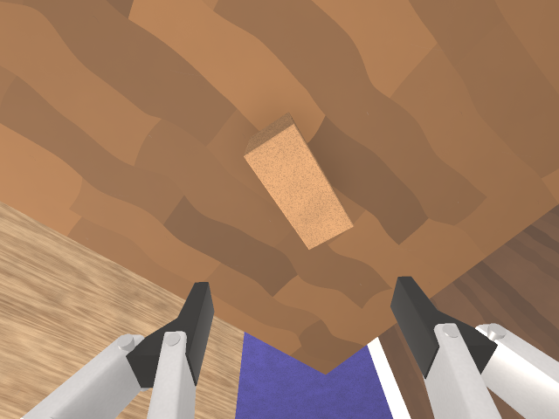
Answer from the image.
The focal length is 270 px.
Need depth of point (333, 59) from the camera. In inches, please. 9.7 in
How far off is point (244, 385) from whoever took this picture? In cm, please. 147.1 cm
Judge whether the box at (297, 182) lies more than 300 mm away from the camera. nope
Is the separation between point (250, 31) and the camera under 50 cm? yep
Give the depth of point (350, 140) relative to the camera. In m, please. 0.279 m
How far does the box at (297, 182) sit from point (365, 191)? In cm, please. 11.8 cm
